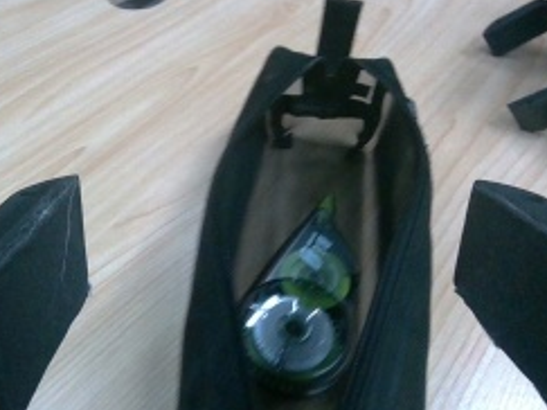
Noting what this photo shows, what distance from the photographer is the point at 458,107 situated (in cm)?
31.8

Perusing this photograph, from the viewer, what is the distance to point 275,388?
20.0cm

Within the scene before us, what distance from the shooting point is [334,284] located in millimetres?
206

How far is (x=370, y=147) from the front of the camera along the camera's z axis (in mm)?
278

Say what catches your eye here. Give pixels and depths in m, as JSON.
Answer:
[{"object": "correction-tape dispenser", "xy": [300, 312], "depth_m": 0.199}]

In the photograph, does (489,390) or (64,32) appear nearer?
(489,390)

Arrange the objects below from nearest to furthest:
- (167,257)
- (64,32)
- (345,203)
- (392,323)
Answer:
1. (392,323)
2. (167,257)
3. (345,203)
4. (64,32)

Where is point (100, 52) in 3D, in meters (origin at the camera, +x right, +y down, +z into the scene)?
(-0.123, -0.108, 0.334)

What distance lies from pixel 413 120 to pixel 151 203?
137mm

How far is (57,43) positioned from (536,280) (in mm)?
347

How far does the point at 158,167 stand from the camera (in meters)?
0.272

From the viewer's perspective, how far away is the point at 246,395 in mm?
133

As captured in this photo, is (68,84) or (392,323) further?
(68,84)

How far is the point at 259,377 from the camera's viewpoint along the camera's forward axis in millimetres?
198

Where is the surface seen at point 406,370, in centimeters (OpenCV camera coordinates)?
(3.7, 4.7, 14.5)

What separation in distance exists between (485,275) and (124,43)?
12.34 inches

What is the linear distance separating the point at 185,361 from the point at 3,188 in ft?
0.565

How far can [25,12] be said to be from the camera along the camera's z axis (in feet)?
1.182
